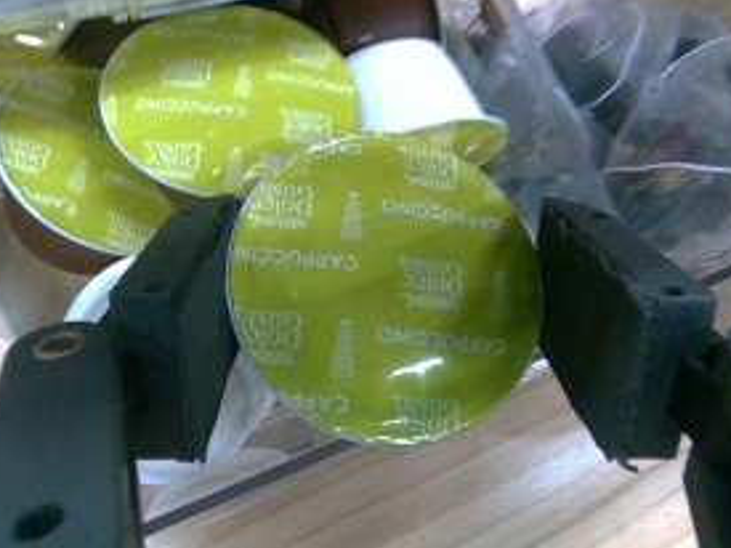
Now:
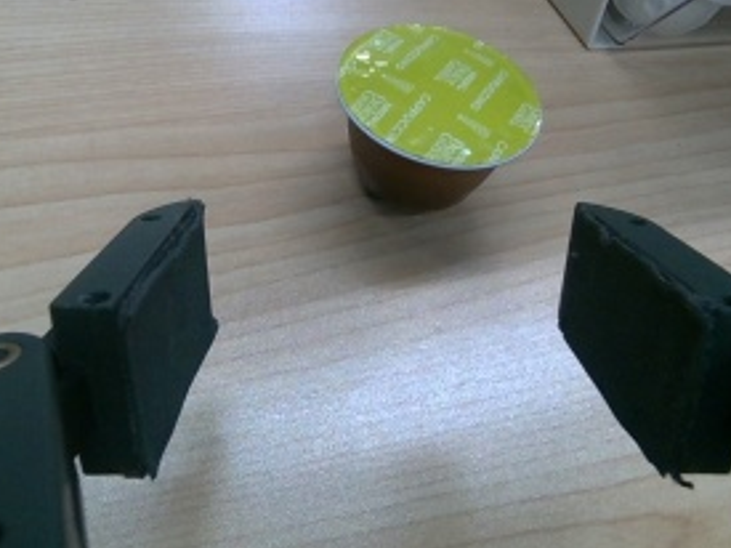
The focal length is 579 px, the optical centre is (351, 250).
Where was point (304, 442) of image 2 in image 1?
out of view
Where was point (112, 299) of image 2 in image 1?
on the gripper
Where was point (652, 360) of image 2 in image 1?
on the gripper
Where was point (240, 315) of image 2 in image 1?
out of view
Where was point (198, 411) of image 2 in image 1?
out of view
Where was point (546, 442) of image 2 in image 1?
out of view
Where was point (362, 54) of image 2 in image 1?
out of view
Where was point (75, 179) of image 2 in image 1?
out of view
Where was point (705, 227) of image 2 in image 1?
out of view
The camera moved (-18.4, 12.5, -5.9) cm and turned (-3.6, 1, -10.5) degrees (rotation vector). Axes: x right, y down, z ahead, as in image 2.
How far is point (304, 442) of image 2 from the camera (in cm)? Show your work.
Match in image 1: out of view, so can't triangulate
Estimated depth ~ 12.7 cm
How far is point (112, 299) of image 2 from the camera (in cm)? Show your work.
Match in image 1: it moves with the camera, so can't triangulate
Estimated depth ~ 7.1 cm
